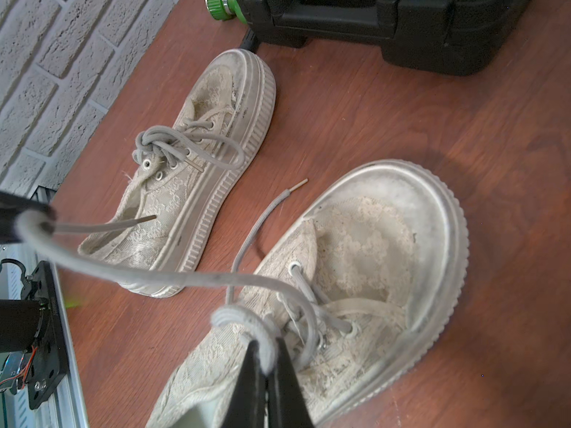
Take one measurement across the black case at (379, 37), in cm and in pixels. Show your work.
Physical size ≈ 21.4 cm
Endpoints: (258, 37), (505, 37)
Size in pixels = 505 - 258 = 247 px
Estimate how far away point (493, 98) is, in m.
0.156
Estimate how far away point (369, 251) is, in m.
0.129
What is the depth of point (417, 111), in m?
0.176
